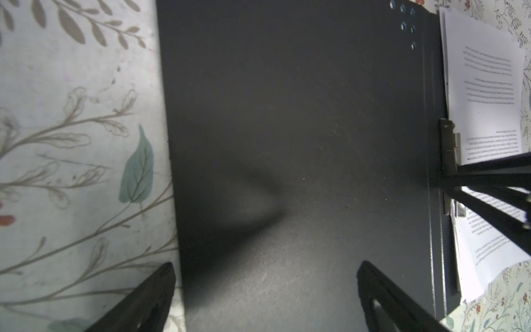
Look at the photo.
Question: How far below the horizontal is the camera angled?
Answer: 66°

